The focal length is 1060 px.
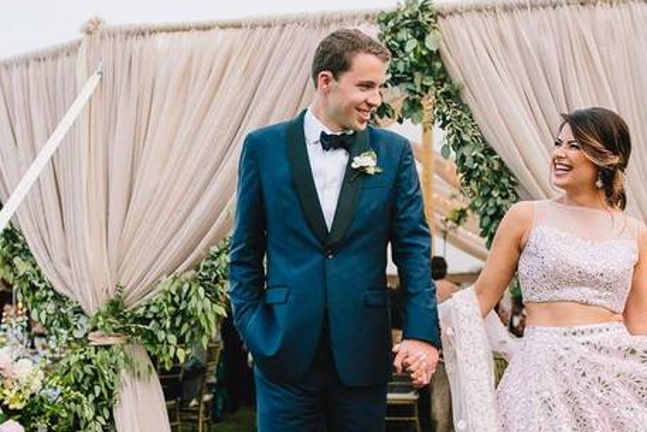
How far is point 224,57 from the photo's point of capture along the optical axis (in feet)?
20.1

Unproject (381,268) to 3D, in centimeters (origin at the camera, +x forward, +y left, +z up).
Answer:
(330, -18, -16)

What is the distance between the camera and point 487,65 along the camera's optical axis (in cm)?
576

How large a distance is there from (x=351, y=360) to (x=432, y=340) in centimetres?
25

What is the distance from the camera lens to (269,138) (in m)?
3.37

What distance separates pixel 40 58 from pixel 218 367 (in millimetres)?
5245

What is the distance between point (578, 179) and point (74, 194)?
341cm

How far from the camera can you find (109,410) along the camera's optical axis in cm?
590

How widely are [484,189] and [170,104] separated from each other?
1847 mm

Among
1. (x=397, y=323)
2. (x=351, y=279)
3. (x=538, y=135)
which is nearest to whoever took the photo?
(x=351, y=279)

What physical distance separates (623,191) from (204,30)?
10.5ft

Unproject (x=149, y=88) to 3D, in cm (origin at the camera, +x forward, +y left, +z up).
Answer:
(617, 101, 73)

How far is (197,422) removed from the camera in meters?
9.50

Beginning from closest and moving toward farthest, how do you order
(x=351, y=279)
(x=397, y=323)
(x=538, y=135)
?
(x=351, y=279) < (x=538, y=135) < (x=397, y=323)

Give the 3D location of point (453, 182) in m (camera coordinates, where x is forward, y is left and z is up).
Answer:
(11.87, -1.43, 0.37)

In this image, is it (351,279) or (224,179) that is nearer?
(351,279)

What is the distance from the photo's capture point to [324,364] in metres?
3.24

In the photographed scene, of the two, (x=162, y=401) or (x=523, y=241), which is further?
(x=162, y=401)

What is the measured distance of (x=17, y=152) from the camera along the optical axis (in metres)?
6.69

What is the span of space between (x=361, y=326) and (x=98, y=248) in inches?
124

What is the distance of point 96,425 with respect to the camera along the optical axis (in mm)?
5801

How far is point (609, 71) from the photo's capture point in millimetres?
5634
